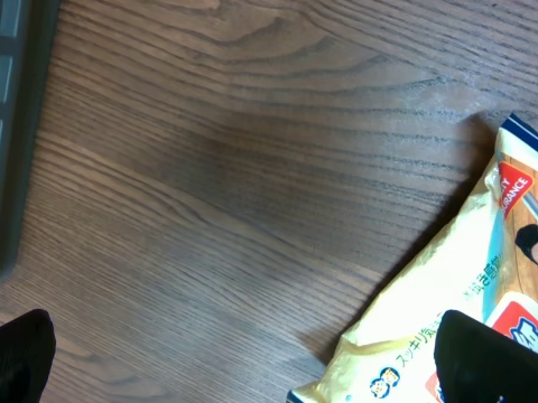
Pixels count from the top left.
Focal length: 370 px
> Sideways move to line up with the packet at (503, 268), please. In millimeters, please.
Looks like 144 millimeters right.
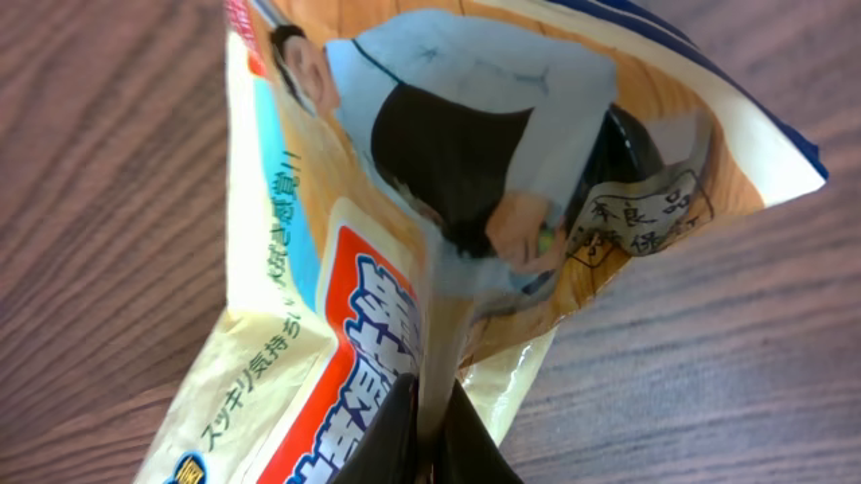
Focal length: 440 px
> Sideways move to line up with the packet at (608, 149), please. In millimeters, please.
Looks like 43 millimeters right.
